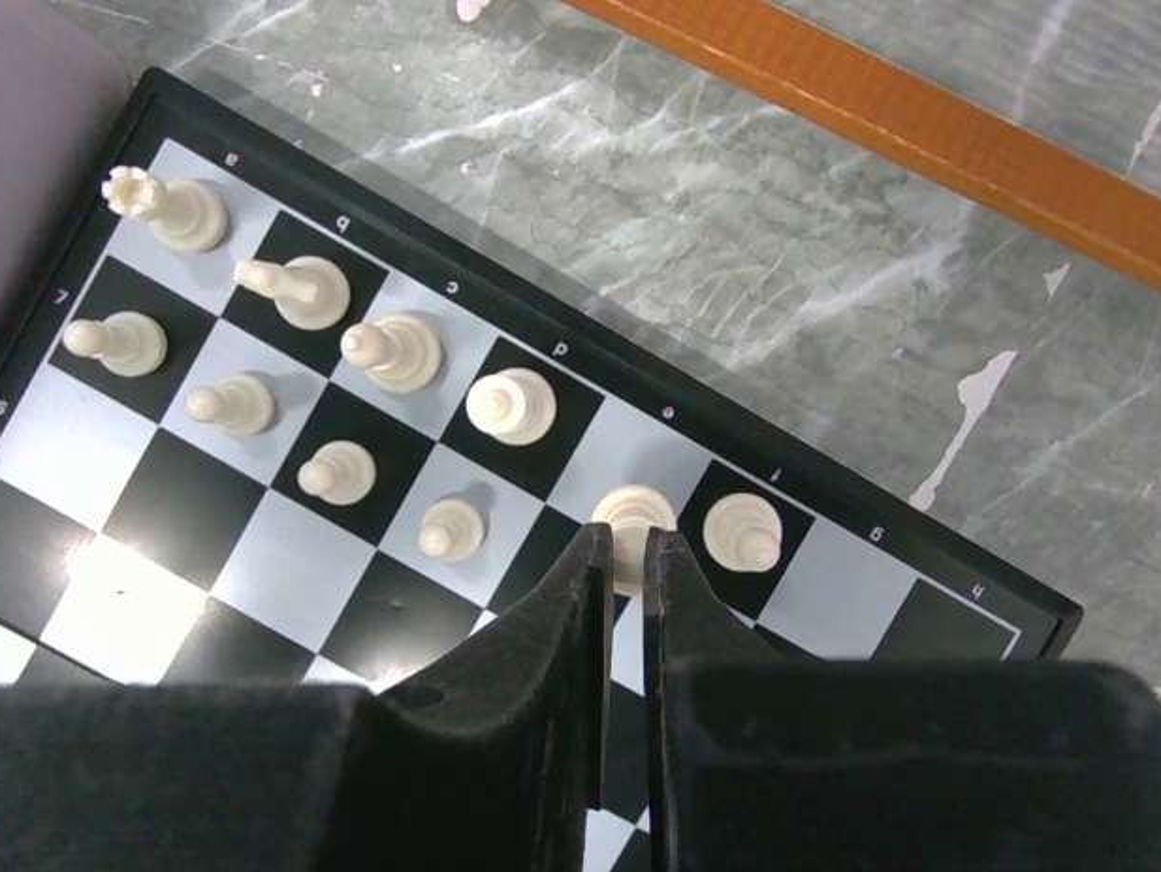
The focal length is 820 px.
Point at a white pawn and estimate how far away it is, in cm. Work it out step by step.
Pixel: (127, 343)
Opposite edges: (63, 343), (166, 343)
Apparent size = 166 - 63 = 103 px
True size: about 2.3 cm
Depth = focal length * true size / apparent size = 820 * 2.3 / 103 = 18.3 cm
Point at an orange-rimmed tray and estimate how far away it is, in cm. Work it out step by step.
Pixel: (742, 38)
Opposite edges: (1006, 215), (1043, 140)
Apparent size = sqrt((1043 - 1006)^2 + (215 - 140)^2) = 84 px
True size: about 2.1 cm
Depth = focal length * true size / apparent size = 820 * 2.1 / 84 = 20.5 cm
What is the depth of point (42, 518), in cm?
20.5
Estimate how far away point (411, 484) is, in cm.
20.9
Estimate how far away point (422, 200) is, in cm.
22.2
